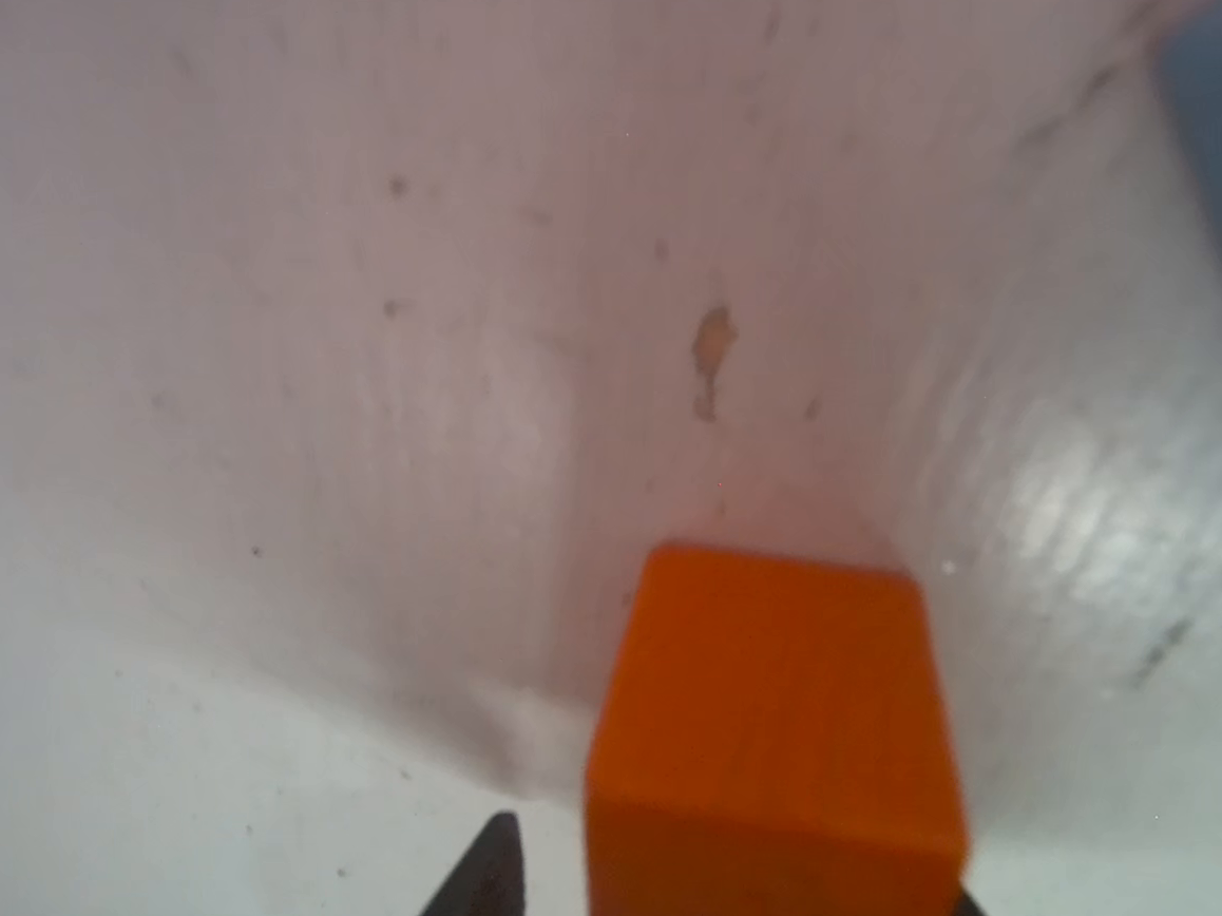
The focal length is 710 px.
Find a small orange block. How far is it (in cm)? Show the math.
Location: (776, 833)
Endpoints: (586, 822), (963, 822)
Span in pixels = 963 - 586 = 377 px
Actual span: about 2.9 cm
Depth = focal length * actual span / span in pixels = 710 * 2.9 / 377 = 5.5 cm
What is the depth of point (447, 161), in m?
0.062
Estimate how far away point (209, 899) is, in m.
0.133
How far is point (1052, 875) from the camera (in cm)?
9.6
